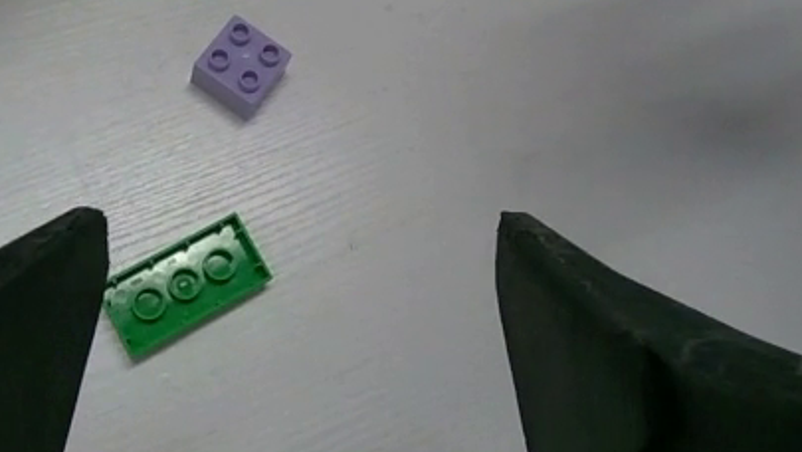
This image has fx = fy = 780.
Q1. After a vertical cut through the gripper's center, which piece, right or left, should I keep to hold on to the small green brick at 202,276?
A: right B: left
A1. B

Q2. If the gripper must move toward the small green brick at 202,276, should it shift right or left in this view?
A: left B: right
A2. A

